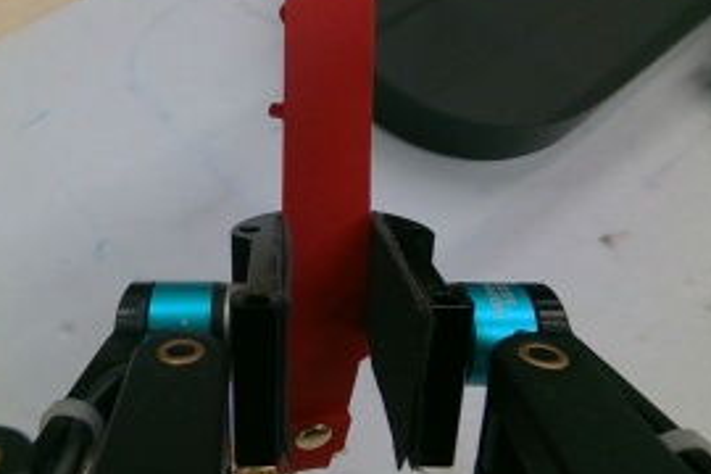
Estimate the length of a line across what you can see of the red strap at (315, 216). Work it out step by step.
Physical span ≈ 1.5 cm
Endpoints: (285, 215), (369, 218)
Span in the image = √((369 − 285)² + (218 − 215)²) = 84 px
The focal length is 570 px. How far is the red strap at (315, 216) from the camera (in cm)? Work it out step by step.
Distance from the camera = focal length × physical span / span in the image = 570 × 1.5 / 84 = 10.2 cm
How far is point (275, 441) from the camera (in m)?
0.080
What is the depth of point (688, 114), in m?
0.285
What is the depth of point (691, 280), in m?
0.250
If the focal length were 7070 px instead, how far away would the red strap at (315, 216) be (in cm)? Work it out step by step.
Distance from the camera = focal length × physical span / span in the image = 7070 × 1.5 / 84 = 126.2 cm
